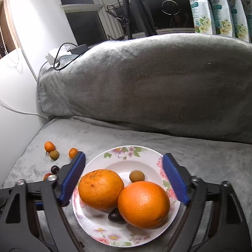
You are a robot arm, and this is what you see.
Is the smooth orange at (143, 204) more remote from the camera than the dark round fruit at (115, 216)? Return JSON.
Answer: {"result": false}
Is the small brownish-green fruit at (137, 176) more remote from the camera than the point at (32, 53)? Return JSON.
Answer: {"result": false}
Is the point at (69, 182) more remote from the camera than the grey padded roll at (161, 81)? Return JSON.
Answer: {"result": false}
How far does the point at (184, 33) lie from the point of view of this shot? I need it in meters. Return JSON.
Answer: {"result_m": 0.125}
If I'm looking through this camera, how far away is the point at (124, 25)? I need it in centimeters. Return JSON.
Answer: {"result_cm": 23.1}
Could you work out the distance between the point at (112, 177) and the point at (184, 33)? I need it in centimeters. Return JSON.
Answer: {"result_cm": 24.2}
